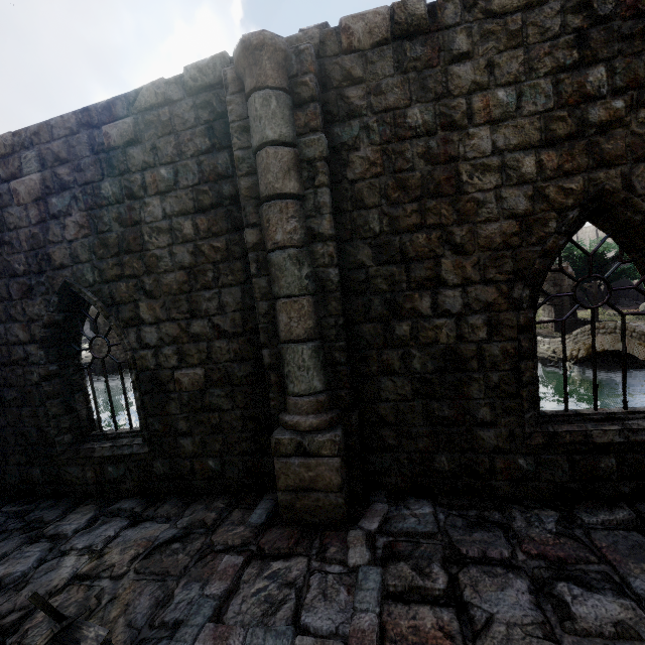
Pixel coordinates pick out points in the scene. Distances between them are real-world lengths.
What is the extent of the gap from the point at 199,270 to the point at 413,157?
145 inches

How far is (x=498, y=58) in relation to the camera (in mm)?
4141

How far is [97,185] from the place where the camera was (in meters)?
5.43

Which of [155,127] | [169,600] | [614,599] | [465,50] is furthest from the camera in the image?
[155,127]

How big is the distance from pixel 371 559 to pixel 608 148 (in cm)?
588

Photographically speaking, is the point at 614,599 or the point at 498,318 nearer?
the point at 614,599

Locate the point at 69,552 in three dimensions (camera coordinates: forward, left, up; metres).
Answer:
(4.88, 3.83, -3.48)

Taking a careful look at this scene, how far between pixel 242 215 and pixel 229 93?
64.0 inches

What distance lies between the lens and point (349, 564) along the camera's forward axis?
3.91 metres

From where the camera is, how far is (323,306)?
15.2 ft

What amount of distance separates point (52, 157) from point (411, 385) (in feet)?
23.2

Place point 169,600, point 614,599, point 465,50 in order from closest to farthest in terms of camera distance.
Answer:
point 614,599 → point 169,600 → point 465,50

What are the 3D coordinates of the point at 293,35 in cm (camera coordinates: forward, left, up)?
(444, 40, 395)

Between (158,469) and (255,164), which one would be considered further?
(158,469)

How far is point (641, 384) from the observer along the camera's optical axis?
67.9ft

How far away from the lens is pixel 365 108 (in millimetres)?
4508

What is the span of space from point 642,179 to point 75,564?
9141 millimetres

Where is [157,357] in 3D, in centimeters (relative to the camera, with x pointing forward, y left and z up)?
(566, 289, -61)

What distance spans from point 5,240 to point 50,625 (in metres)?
6.11

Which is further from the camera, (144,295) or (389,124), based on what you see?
(144,295)

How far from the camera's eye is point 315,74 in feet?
14.0

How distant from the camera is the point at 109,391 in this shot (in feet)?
20.9

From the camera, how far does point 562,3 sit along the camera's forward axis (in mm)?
3934
